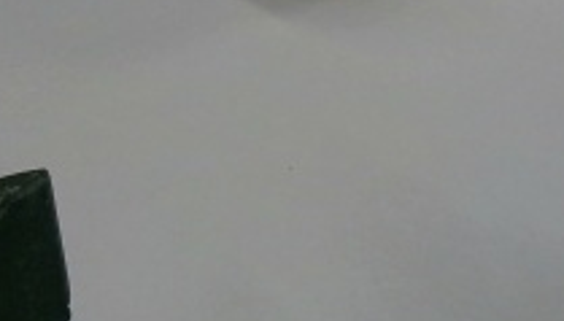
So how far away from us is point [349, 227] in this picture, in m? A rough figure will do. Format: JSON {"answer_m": 0.17}
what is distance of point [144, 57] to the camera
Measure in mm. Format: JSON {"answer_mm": 258}
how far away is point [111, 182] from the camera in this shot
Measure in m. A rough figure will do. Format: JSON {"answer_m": 0.20}
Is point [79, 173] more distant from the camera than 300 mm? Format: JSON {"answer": false}
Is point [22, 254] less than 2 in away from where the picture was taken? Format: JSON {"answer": false}
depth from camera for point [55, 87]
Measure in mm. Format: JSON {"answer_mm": 244}
